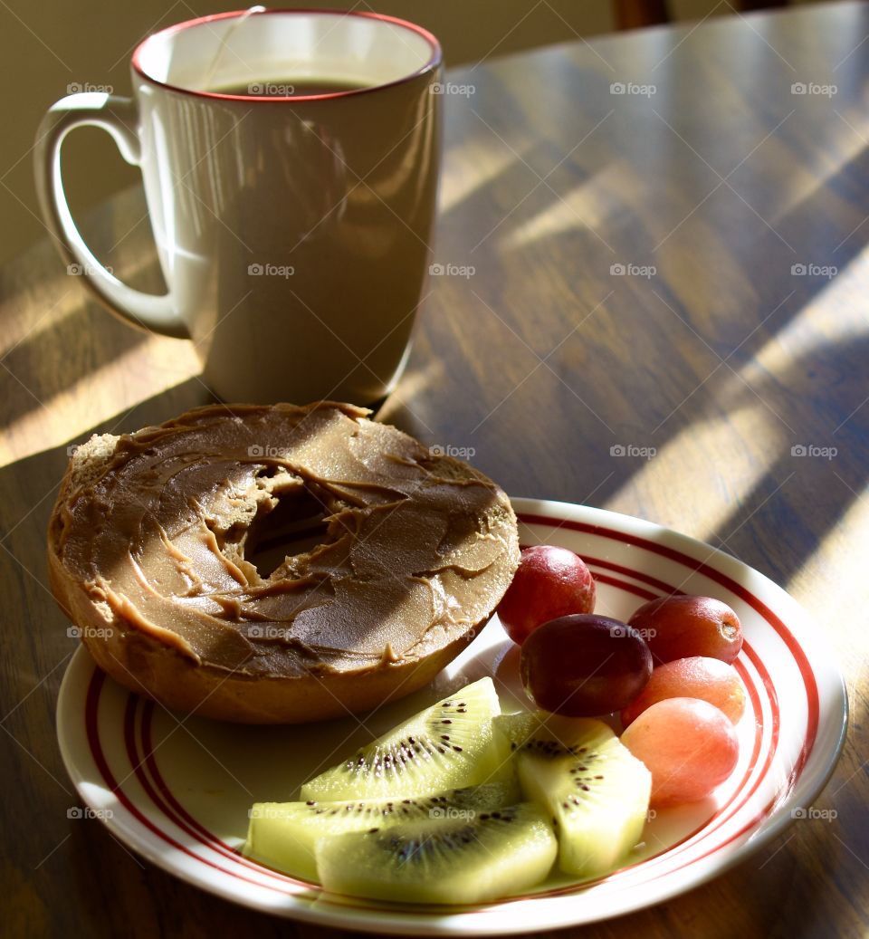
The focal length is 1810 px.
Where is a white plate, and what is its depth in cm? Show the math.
Position in the image: (265, 763)
Opposite edges: (85, 803), (840, 695)
Span in the image = sqrt((840 - 85)**2 + (803 - 695)**2) = 763 px
Real span ~ 16.1 cm
Depth = focal length * real span / span in the image = 1810 * 16.1 / 763 = 38.2 cm
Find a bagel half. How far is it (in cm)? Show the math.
Position in the image: (318, 598)
Opposite edges: (48, 552), (517, 563)
Span in the image = sqrt((517 - 48)**2 + (563 - 552)**2) = 469 px
Real span ~ 10.7 cm
Depth = focal length * real span / span in the image = 1810 * 10.7 / 469 = 41.3 cm
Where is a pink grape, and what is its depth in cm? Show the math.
Position in the image: (692, 685)
Opposite edges: (621, 712), (741, 682)
Span in the image = sqrt((741 - 621)**2 + (712 - 682)**2) = 124 px
Real span ~ 2.7 cm
Depth = focal length * real span / span in the image = 1810 * 2.7 / 124 = 39.4 cm
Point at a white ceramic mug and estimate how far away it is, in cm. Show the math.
Position in the image: (275, 195)
Opposite edges: (235, 14), (314, 397)
Span in the image = sqrt((314 - 235)**2 + (397 - 14)**2) = 391 px
Real span ~ 10.5 cm
Depth = focal length * real span / span in the image = 1810 * 10.5 / 391 = 48.6 cm
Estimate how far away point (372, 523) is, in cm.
42.7
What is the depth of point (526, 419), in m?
0.517
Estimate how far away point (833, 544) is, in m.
0.460
